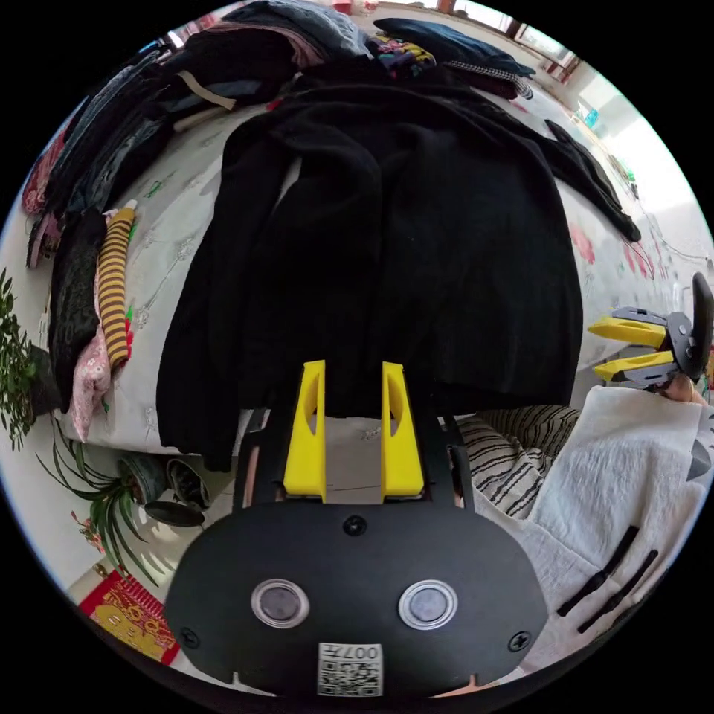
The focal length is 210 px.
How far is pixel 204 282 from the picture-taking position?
0.712ft

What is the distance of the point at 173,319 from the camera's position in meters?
0.211
